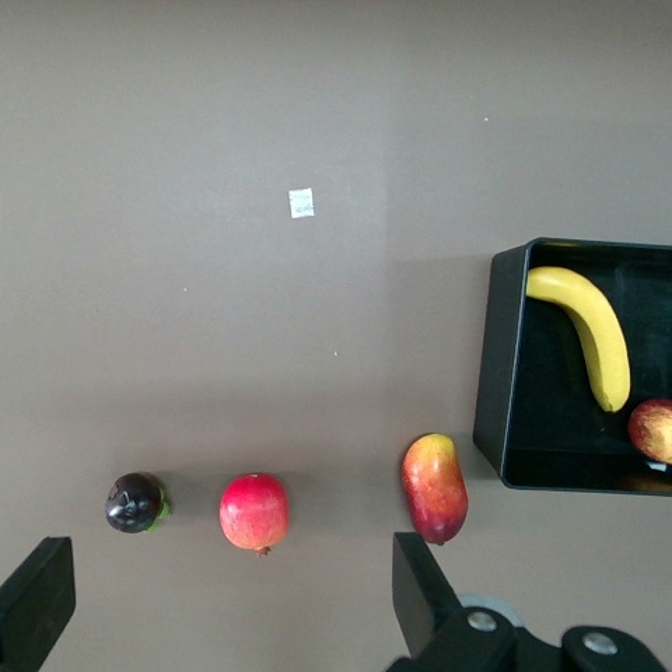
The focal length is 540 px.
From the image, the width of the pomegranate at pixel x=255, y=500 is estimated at 73 mm.
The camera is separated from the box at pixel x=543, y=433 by 617 mm.
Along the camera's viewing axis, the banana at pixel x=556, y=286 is 556 mm out.
